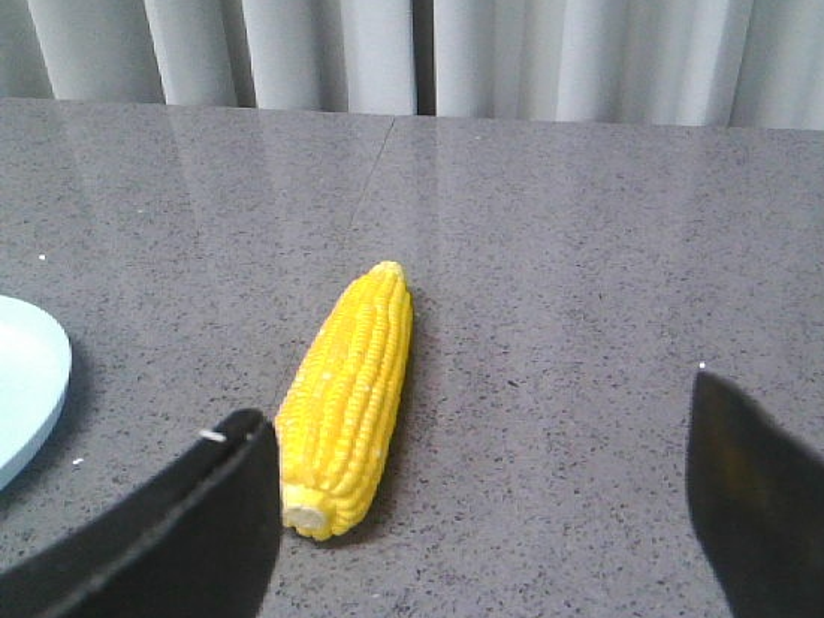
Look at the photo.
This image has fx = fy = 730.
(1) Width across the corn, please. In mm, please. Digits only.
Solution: 49
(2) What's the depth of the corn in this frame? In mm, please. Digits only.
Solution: 316
